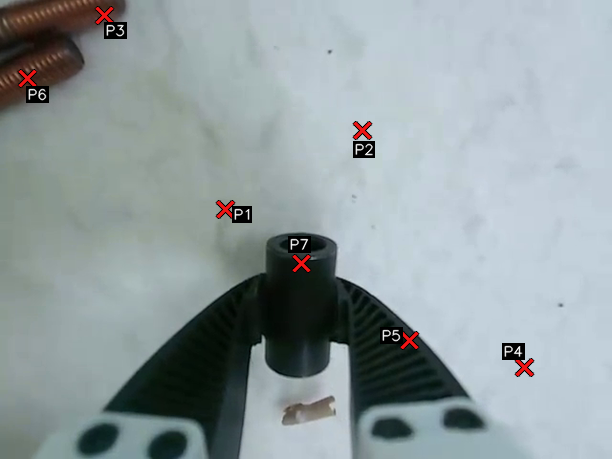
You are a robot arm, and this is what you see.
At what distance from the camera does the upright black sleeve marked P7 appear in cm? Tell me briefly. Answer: It's 11.0 cm away.
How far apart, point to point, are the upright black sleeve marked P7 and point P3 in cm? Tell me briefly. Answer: 8.3 cm
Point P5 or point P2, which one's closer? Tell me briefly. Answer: Point P5 is closer.
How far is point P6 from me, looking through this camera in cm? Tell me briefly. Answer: Roughly 11.5 cm.
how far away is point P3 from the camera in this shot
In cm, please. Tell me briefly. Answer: Point P3 sits about 11.4 cm away.
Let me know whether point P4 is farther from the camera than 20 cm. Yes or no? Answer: no
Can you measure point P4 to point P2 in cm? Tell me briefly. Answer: Best guess: 10.1 cm.
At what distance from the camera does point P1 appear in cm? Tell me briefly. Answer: The depth is 13.4 cm.
